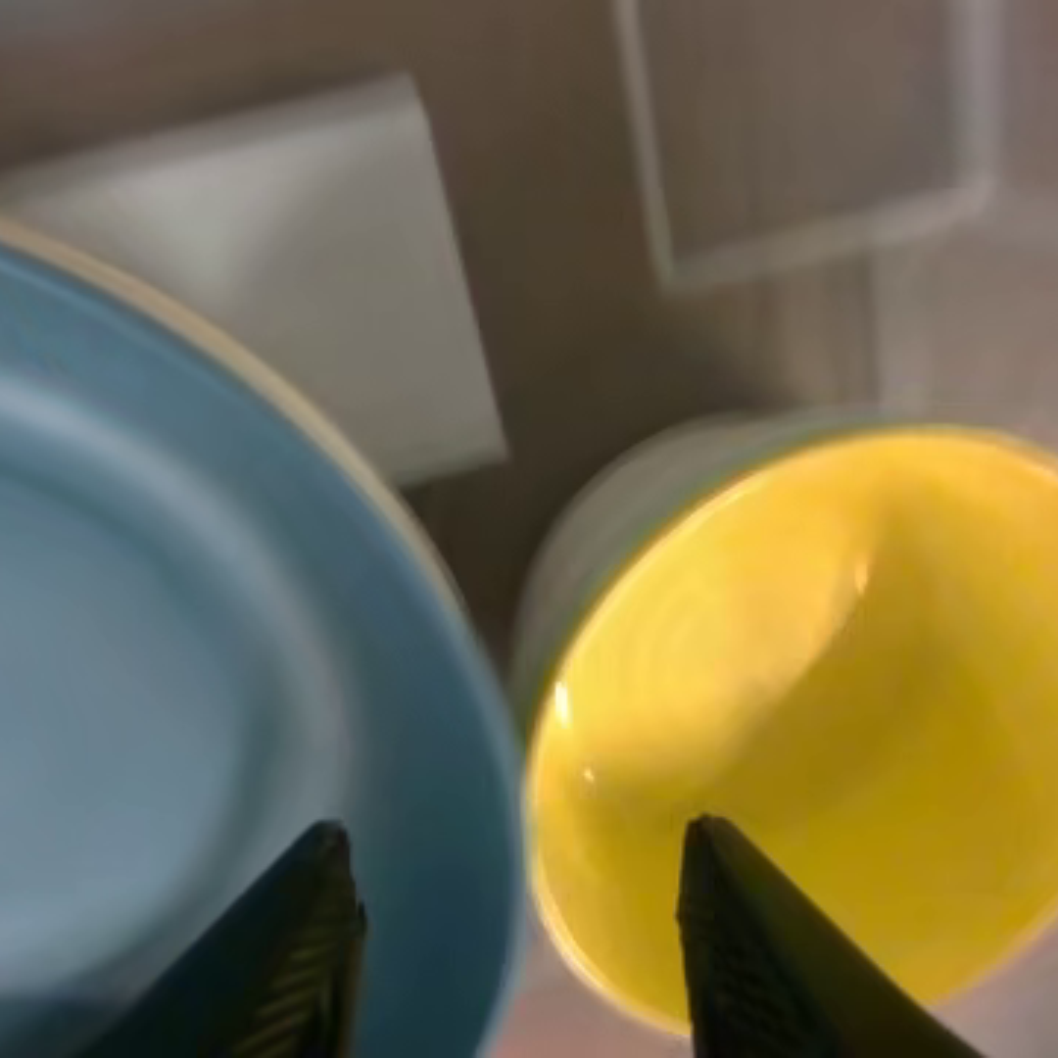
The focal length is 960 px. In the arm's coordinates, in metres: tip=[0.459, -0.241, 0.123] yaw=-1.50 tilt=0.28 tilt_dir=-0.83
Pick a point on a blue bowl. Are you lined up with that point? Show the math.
Blue bowl: at (27, 633)
Spot straight below the gripper: (443, 645)
Gap right in the picture: about -0.072 m
Gap up in the picture: about -0.010 m
Picture right, in the arm's axes = (cos(yaw), sin(yaw)) = (cos(-1.50), sin(-1.50)) = (0.071, -0.997)
Picture up, in the arm's axes = (-sin(yaw), cos(yaw)) = (0.997, 0.071)
Move = gap right * picture right + gap up * picture up = -0.072 * (0.071, -0.997) + (-0.010) * (0.997, 0.071) = (-0.015, 0.071) m
Target = tip + move = (0.459, -0.241) + (-0.015, 0.071) = (0.444, -0.170) m
Distance to move = sqrt((-0.015)^2 + 0.071^2) = 0.073 m
Lined up (within 0.02 m)? 0.073 >= 0.02, so no
